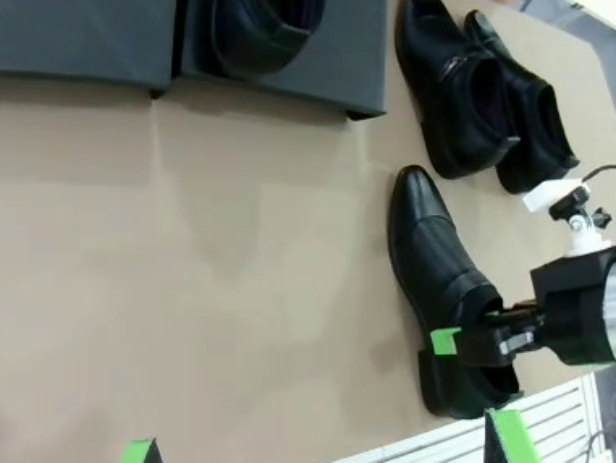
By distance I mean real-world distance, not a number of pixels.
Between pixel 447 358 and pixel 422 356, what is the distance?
4.9cm

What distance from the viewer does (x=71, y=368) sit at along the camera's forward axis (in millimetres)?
418

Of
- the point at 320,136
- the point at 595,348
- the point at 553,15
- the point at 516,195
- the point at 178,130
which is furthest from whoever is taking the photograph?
the point at 553,15

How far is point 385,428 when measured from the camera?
557 millimetres

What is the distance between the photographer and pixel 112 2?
1.390ft

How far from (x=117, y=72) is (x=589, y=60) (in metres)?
0.928

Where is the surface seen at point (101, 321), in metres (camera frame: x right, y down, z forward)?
(-0.164, 0.069, 0.441)

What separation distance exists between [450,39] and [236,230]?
1.199ft

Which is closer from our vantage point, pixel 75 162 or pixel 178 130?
pixel 75 162

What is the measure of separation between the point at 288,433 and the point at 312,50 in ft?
1.145

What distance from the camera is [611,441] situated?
222.2 cm

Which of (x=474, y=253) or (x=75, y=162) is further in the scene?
(x=474, y=253)

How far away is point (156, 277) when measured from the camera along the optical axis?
1.557ft

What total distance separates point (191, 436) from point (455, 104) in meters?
0.445

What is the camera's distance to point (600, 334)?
0.386 m

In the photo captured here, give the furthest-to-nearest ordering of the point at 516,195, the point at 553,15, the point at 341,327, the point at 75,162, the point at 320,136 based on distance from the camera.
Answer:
the point at 553,15 → the point at 516,195 → the point at 320,136 → the point at 341,327 → the point at 75,162

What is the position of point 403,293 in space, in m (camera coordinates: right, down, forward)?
(0.101, 0.065, 0.612)

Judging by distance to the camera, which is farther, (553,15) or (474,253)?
(553,15)

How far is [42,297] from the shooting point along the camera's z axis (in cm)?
42.0

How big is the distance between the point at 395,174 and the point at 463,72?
0.142 metres

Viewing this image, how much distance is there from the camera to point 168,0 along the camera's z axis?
1.478 feet

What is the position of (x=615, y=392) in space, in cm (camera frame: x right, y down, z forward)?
(137.7, 70.2, 230.4)

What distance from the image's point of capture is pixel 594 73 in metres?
1.009
